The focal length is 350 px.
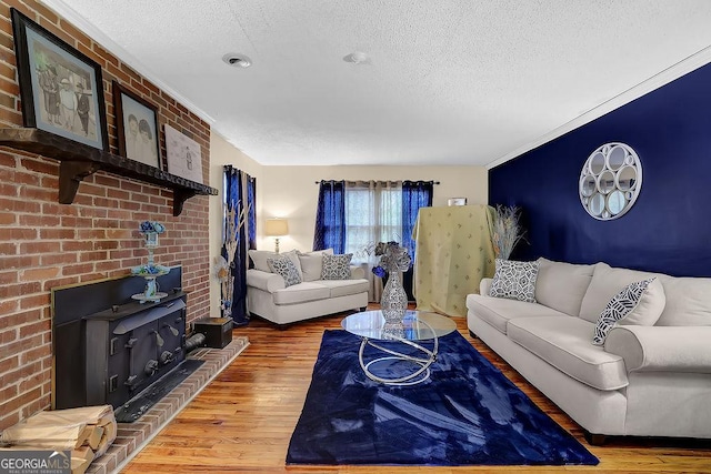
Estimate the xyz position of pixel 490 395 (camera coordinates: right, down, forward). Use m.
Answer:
(0.94, 1.11, 2.45)

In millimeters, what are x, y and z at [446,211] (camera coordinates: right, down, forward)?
(1297, -366, 5039)

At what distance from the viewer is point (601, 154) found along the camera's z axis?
319 cm

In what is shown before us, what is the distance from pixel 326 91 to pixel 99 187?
67.8 inches

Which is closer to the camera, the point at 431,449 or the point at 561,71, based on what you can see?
the point at 431,449

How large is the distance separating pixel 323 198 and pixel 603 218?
3825 mm

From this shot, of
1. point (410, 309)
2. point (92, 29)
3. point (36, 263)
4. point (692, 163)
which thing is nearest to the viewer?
point (36, 263)

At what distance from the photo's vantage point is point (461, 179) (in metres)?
5.91

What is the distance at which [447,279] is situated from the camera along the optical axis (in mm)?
4867

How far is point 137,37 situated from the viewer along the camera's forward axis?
208 cm

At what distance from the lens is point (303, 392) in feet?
8.40

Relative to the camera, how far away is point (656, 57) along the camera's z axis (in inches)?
90.5

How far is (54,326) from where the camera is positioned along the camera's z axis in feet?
5.86

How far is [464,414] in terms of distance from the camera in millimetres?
2199

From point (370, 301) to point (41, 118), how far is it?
4715 mm

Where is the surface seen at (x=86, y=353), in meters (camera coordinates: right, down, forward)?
(-1.45, 0.63, 1.89)

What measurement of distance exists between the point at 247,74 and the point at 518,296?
3.20 m

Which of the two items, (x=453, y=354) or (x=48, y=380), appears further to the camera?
(x=453, y=354)

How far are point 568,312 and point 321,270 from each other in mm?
3140

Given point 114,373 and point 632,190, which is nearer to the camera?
point 114,373

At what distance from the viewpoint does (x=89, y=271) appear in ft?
6.68

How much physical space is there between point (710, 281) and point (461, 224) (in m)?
2.89

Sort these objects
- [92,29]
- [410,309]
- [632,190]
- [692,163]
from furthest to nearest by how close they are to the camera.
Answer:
1. [410,309]
2. [632,190]
3. [692,163]
4. [92,29]
